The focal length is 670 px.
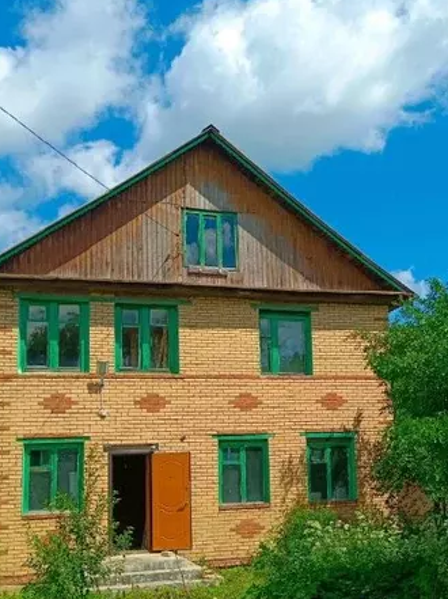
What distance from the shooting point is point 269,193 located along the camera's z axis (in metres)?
16.4

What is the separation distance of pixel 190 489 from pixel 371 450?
444 cm

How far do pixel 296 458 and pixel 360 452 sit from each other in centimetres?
163

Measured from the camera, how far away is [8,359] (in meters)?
13.8

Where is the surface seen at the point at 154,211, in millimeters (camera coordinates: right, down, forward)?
(-1538, -1925, 15476)

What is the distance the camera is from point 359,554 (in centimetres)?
1140

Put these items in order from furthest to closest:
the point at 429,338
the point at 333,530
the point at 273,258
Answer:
the point at 273,258
the point at 333,530
the point at 429,338

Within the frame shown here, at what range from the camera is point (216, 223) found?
15884 mm

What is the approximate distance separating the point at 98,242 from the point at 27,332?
95.5 inches

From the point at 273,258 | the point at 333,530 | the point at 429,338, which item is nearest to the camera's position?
the point at 429,338

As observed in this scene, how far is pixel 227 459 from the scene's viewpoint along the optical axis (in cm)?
1465

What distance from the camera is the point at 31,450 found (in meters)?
13.6

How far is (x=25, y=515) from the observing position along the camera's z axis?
1311cm

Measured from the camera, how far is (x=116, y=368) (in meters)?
14.4

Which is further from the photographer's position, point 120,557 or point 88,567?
point 120,557

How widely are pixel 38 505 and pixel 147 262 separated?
221 inches

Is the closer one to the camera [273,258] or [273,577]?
[273,577]

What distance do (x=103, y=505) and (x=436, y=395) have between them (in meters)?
5.50

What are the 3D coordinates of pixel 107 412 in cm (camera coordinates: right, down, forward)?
(-244, 238, 1409)

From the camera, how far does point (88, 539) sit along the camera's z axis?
1013 cm

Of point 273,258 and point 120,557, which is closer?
point 120,557

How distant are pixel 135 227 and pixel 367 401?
21.9 ft

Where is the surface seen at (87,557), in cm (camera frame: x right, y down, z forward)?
(-206, 387, 981)
